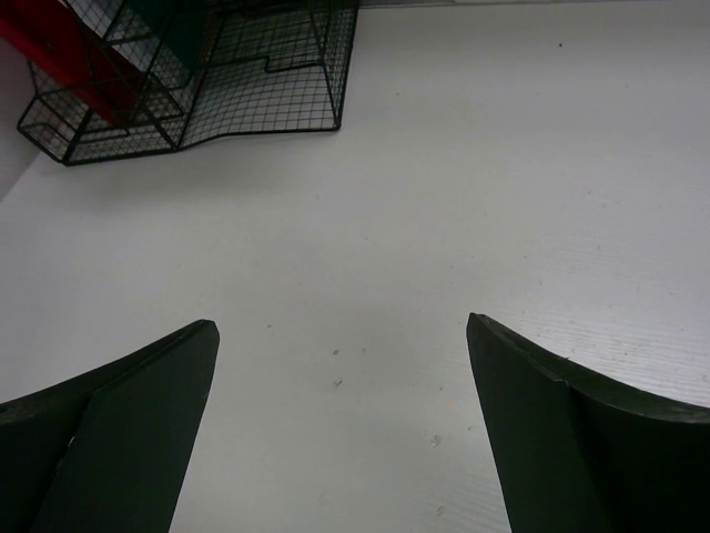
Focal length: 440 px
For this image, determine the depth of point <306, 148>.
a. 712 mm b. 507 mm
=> b.
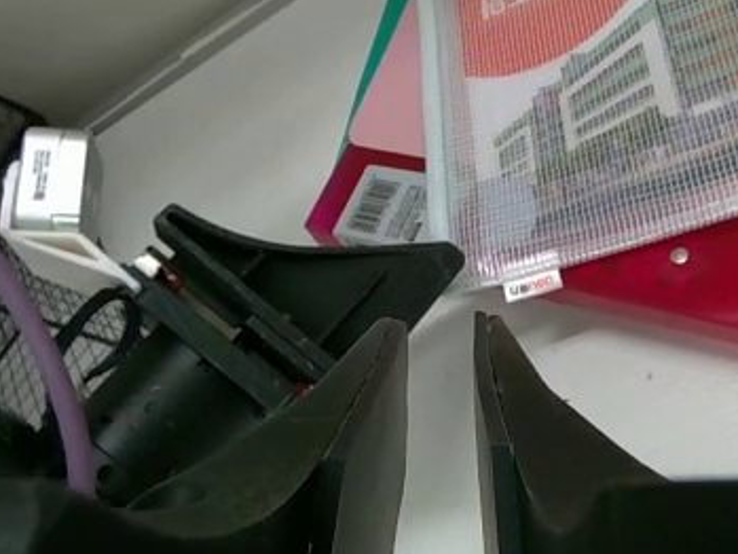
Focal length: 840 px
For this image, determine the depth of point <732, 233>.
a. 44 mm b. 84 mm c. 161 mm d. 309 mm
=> d.
